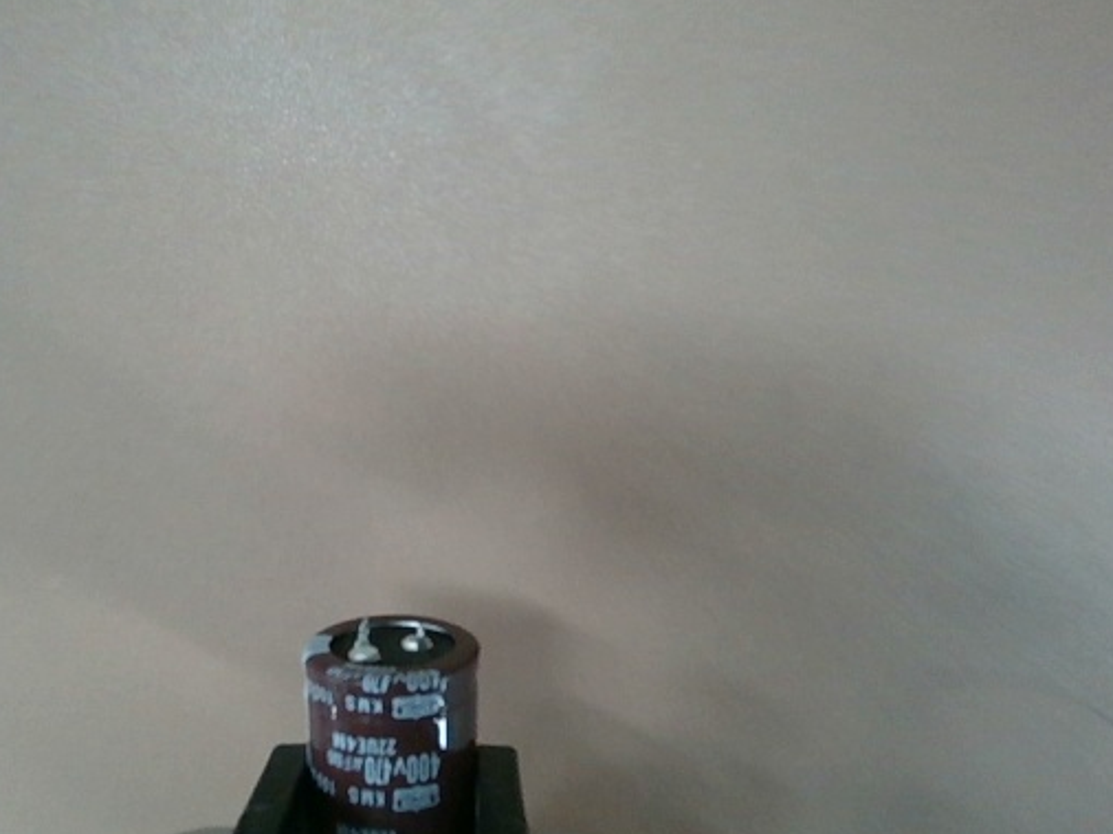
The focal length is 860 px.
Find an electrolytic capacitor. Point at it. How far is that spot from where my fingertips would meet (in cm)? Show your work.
Where the fingertips would meet: pixel (391, 824), depth ≈ 16.4 cm
Electrolytic capacitor: pixel (386, 755), depth ≈ 13.7 cm
Forward = object depth - fingertip depth = 13.7 - 16.4 = -2.7 cm
Right of the fingertips ≈ 0.1 cm
Down from the fingertips ≈ -2.2 cm
Distance = √(forward² + right² + down²) = √((-2.7)² + 0.1² + (-2.2)²) = 3.5 cm
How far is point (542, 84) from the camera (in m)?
0.173
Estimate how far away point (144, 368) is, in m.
0.200
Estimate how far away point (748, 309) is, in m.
0.176
